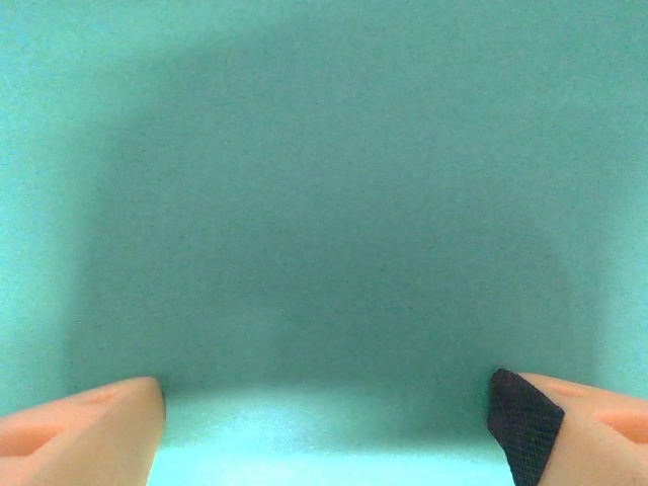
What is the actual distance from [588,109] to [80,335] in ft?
0.410

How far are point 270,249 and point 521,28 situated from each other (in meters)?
0.071

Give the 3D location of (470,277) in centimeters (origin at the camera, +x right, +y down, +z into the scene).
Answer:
(3.2, 0.8, 8.9)

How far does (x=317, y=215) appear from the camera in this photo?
0.287ft

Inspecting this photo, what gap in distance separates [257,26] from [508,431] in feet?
0.337

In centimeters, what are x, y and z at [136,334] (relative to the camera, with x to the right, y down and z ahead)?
(-4.5, 2.2, 9.2)

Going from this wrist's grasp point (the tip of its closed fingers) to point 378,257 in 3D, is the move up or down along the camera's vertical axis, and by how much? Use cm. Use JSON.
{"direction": "up", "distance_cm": 3.2}

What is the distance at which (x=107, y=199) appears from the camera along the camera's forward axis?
8.8 centimetres

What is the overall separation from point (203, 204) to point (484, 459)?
0.090 metres

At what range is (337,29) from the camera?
82 millimetres

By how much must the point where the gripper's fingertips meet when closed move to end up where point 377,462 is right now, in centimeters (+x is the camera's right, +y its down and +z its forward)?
(1.1, 1.8, 0.2)

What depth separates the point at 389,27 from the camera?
82 mm

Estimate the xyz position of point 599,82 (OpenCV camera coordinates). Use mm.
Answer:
(58, -34, 83)

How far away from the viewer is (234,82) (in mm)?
84

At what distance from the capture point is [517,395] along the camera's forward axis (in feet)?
0.270

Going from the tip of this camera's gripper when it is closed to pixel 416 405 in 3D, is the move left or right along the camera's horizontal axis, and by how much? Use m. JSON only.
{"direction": "right", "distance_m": 0.020}

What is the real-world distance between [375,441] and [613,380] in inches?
2.28

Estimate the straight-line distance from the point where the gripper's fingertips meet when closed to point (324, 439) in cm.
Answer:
1.2

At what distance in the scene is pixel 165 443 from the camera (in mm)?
96

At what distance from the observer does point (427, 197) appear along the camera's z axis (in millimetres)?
87

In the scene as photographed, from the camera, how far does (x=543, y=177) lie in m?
0.086

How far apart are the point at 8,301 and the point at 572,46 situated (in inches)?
5.43
